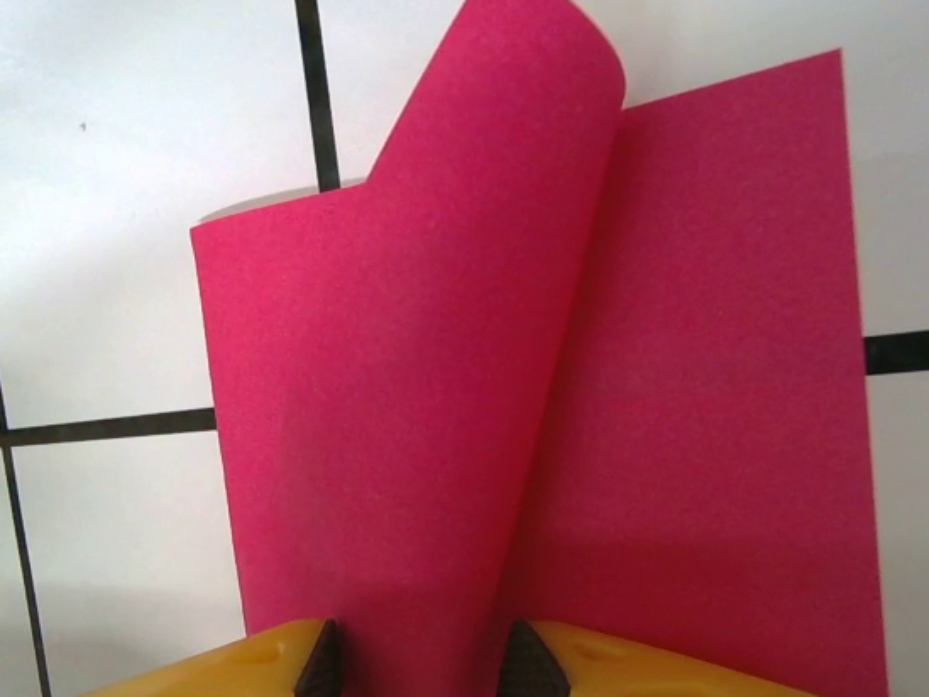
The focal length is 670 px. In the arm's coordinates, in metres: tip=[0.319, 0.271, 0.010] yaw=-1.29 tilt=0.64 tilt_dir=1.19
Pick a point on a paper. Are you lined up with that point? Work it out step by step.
Paper: pixel (393, 320)
Going straight down, the gripper lands at: (432, 651)
Offset right in the picture ≈ -0.002 m
Offset up in the picture ≈ 0.045 m
Picture right, in the arm's axes = (cos(yaw), sin(yaw)) = (cos(-1.29), sin(-1.29)) = (0.277, -0.961)
Picture up, in the arm's axes = (-sin(yaw), cos(yaw)) = (0.961, 0.277)
Move = offset right · picture right + offset up · picture up = -0.002 · (0.277, -0.961) + 0.045 · (0.961, 0.277) = (0.043, 0.014) m
Target = tip + move = (0.319, 0.271) + (0.043, 0.014) = (0.362, 0.285) m
Length of the move = √(0.043² + 0.014²) = 0.045 m
Lined up (within 0.02 m)? 0.045 ≥ 0.02, so no
